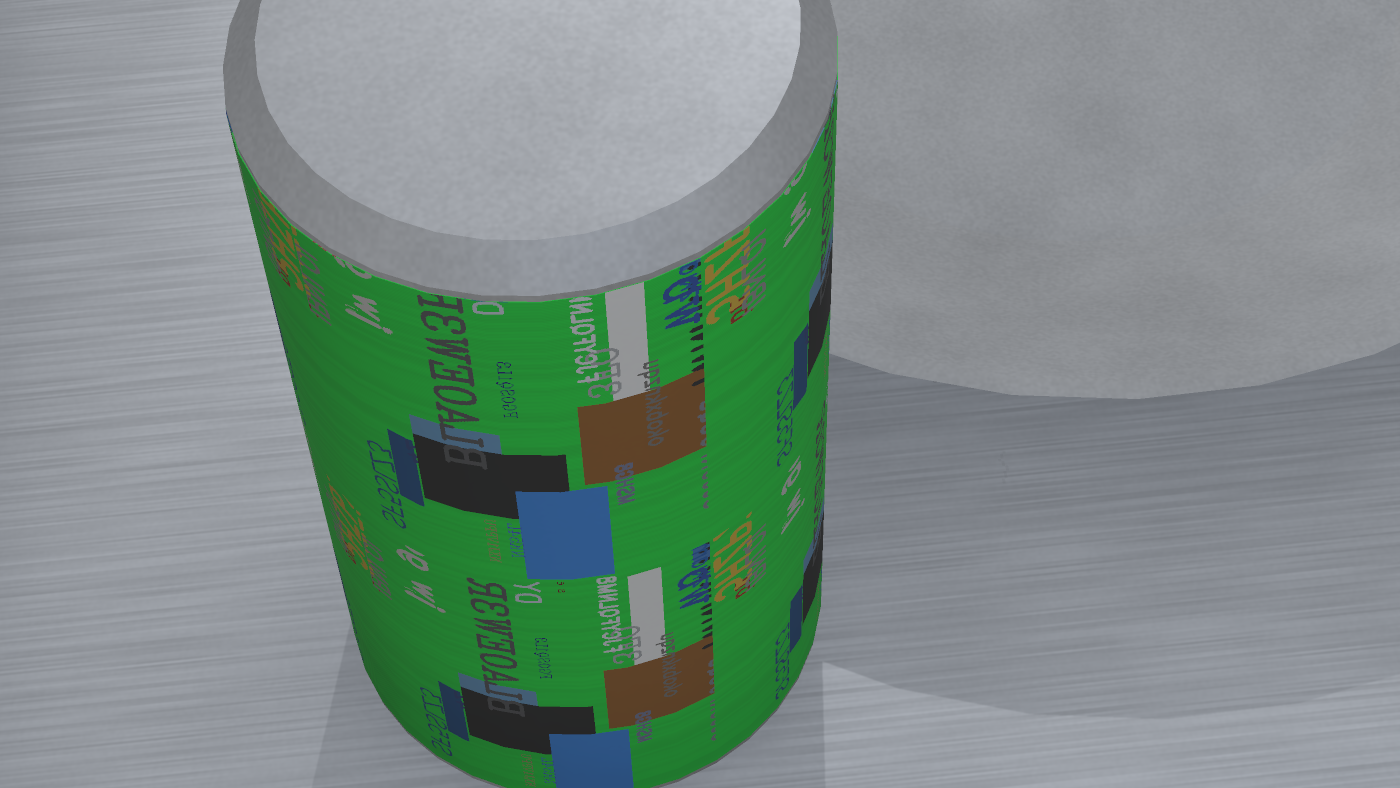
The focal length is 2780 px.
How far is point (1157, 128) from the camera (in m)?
0.438
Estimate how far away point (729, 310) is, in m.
0.294
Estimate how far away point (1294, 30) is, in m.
0.449
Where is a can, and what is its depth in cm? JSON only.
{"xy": [557, 356], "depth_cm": 28.8}
